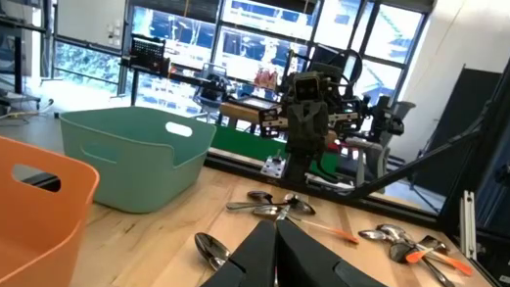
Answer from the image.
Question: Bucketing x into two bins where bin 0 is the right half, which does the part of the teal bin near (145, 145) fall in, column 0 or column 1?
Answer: Column 1

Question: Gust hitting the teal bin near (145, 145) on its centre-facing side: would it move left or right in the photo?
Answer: Left

